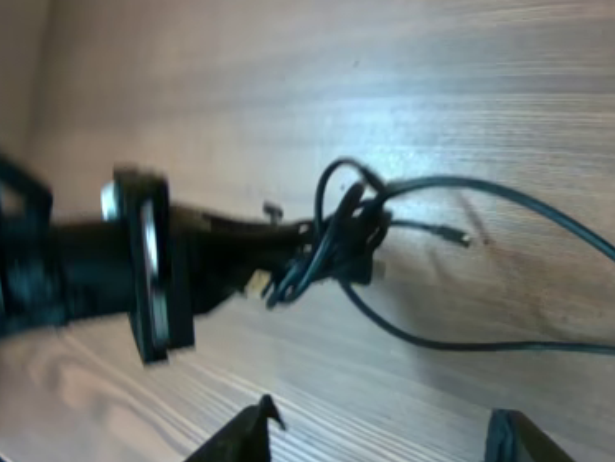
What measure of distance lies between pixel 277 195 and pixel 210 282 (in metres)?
0.240

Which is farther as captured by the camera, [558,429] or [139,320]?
[558,429]

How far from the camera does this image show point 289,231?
1.110 feet

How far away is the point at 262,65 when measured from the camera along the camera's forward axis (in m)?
0.568

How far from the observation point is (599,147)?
337 millimetres

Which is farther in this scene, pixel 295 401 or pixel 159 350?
pixel 295 401

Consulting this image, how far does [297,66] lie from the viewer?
0.533 m

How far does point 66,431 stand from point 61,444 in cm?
2.2

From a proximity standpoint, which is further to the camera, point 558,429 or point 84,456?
point 84,456

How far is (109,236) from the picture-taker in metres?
0.292

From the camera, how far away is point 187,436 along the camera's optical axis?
60.1cm

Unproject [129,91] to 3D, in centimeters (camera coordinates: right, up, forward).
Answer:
(-22.6, 18.1, 73.4)

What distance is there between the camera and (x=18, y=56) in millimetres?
896

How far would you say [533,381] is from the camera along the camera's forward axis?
354mm

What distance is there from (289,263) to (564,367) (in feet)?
0.651

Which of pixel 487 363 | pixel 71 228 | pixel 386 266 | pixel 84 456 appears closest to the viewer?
pixel 71 228

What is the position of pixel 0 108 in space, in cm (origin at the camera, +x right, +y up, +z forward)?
(-46.2, 18.8, 89.0)

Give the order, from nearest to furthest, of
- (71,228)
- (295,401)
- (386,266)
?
(71,228) → (386,266) → (295,401)

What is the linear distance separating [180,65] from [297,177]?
247 millimetres

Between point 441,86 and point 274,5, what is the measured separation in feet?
0.754

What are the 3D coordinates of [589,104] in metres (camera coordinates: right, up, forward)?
(0.193, 0.087, 0.343)

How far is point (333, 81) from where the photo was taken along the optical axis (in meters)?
0.500

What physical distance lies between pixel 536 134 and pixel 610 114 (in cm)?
5.1
